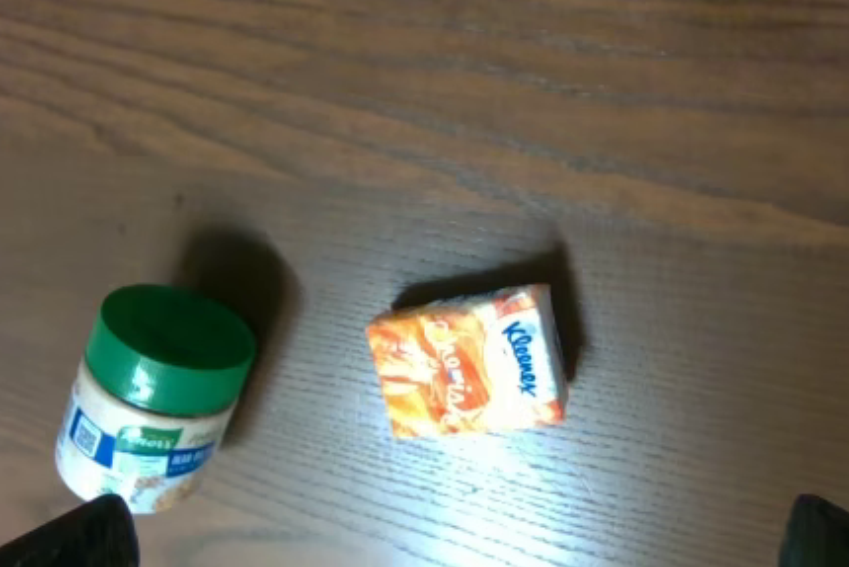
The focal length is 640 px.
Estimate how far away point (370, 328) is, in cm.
26.0
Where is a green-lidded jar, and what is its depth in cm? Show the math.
Location: (168, 358)
Opposite edges: (78, 372), (226, 428)
Apparent size = sqrt((226 - 78)^2 + (428 - 372)^2) = 158 px
True size ≈ 6.3 cm
Depth = focal length * true size / apparent size = 640 * 6.3 / 158 = 25.5 cm
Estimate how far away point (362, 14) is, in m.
0.254
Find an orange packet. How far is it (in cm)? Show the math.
Location: (466, 352)
Opposite edges: (382, 384), (559, 350)
Apparent size = sqrt((559 - 382)^2 + (384 - 350)^2) = 180 px
True size ≈ 7.3 cm
Depth = focal length * true size / apparent size = 640 * 7.3 / 180 = 26.0 cm
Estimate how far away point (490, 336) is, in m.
0.241
